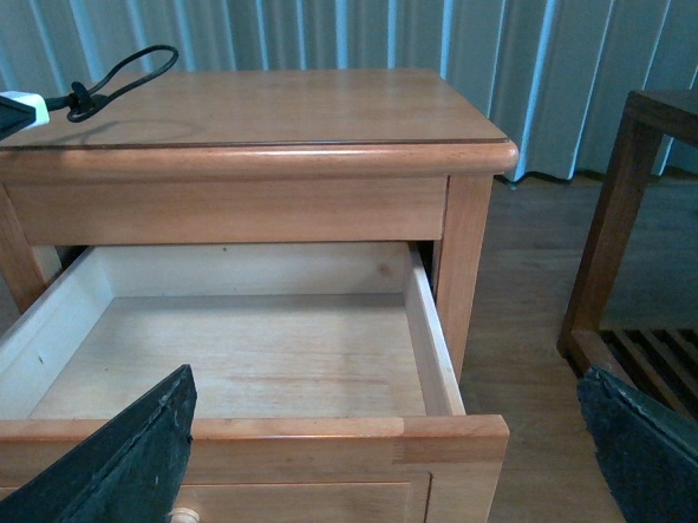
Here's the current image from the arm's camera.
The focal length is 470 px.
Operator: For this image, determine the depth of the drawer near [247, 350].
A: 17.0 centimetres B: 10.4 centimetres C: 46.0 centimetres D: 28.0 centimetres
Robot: C
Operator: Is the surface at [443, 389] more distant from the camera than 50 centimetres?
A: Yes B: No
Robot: B
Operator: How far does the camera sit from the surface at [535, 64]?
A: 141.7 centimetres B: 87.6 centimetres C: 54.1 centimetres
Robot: A
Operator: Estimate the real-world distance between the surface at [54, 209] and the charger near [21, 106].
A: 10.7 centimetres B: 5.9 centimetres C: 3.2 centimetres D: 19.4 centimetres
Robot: A
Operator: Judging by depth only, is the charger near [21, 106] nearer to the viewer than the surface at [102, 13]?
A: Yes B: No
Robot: A
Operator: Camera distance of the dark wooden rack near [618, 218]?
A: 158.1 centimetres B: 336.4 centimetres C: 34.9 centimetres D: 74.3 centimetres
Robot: D
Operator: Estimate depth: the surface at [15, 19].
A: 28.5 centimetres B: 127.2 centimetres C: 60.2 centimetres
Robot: B
